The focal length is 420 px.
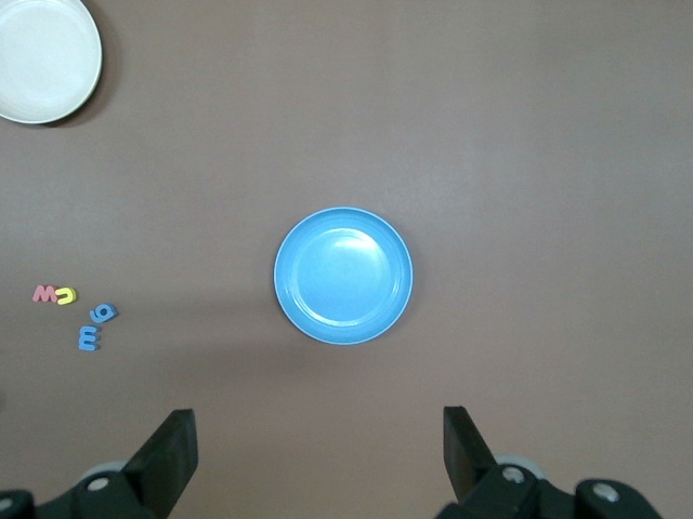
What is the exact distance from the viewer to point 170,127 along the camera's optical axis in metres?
0.609

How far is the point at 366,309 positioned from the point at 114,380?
0.395 metres

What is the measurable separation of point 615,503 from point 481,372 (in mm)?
566

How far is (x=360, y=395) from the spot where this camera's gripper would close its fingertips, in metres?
0.486

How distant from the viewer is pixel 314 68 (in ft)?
1.987

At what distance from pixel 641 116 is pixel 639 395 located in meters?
0.418

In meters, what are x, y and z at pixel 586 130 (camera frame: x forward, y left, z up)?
(0.610, -0.349, 0.193)

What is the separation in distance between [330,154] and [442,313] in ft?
0.939

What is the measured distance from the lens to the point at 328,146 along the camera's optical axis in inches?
24.06

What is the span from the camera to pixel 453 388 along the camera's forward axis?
628mm

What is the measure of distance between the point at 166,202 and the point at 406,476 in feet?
1.793

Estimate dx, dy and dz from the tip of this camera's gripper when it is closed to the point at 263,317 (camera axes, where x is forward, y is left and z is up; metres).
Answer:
(0.459, 0.116, -0.024)

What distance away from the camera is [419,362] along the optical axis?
626 mm

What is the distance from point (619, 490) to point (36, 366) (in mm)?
761

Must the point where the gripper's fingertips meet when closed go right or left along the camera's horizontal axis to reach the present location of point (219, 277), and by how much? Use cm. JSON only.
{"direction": "left", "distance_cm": 18.1}

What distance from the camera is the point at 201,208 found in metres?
0.615

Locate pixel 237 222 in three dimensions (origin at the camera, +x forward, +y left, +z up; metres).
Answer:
(0.616, 0.163, 0.057)

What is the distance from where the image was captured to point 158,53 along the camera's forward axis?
0.604 m

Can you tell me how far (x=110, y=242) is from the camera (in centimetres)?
61.7

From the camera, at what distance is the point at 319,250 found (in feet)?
2.012

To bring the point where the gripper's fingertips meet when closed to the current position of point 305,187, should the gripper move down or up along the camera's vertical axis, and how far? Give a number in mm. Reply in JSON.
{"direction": "up", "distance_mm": 168}

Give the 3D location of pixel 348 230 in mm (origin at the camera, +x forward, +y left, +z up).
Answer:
(610, 1, 44)
